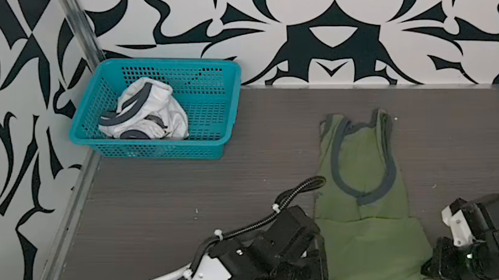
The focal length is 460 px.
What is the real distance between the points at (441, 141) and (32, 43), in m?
0.938
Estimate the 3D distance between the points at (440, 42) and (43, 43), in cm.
92.2
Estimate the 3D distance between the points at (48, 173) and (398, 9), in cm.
87.9
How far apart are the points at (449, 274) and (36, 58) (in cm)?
90.7
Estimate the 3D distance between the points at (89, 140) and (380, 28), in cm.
73.6
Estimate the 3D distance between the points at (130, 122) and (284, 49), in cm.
42.0
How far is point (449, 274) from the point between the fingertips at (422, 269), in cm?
10.7
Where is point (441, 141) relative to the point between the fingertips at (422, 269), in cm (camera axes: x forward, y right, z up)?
30.8, 12.0, 22.7
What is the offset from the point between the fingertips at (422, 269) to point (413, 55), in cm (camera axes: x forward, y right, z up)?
38.2, 6.7, 45.2
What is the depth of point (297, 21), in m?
1.115
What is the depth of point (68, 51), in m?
1.077
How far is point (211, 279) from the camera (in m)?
0.549
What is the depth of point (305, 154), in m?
1.093
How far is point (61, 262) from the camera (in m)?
0.953
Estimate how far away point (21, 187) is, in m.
0.904
